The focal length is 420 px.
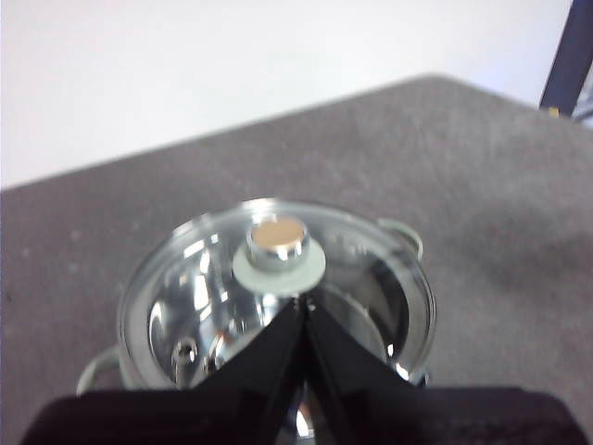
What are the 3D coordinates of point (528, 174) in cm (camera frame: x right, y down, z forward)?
(37.6, -8.1, 70.8)

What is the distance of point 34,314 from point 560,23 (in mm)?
1583

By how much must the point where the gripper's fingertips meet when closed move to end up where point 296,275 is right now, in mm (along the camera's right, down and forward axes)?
(-5, 11, 169)

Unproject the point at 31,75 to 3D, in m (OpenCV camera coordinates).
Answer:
(-0.416, -0.226, 0.644)

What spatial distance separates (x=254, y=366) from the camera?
0.284 feet

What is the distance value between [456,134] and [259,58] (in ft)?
1.37

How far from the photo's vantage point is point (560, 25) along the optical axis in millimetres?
1336

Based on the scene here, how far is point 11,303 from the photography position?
0.51m

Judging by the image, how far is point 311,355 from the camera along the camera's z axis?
10.3cm

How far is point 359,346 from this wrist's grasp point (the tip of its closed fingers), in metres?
0.04

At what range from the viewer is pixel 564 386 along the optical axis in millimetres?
413

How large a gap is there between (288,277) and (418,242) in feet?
0.49

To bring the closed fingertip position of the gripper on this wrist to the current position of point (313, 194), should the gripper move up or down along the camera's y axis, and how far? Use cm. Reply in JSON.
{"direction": "up", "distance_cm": 7.4}

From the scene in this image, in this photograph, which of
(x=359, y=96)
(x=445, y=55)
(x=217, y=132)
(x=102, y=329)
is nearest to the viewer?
(x=102, y=329)

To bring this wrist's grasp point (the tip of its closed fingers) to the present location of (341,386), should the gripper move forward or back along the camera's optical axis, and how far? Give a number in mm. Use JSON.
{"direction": "back", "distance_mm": 54}

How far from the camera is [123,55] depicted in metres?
0.70

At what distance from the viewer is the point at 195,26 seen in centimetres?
74.5

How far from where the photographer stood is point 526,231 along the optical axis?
59.5cm

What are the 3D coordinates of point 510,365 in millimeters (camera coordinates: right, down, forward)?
(211, 145, 431)

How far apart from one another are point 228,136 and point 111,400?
81.8 centimetres

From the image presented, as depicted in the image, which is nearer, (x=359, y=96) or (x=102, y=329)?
(x=102, y=329)

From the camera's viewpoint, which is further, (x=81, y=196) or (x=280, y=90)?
(x=280, y=90)

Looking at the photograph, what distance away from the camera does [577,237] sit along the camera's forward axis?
1.913ft

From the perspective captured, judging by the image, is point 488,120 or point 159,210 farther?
point 488,120

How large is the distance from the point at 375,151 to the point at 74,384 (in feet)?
1.92

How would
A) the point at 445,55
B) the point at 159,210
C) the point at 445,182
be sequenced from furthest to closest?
the point at 445,55, the point at 445,182, the point at 159,210

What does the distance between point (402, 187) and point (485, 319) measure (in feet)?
0.88
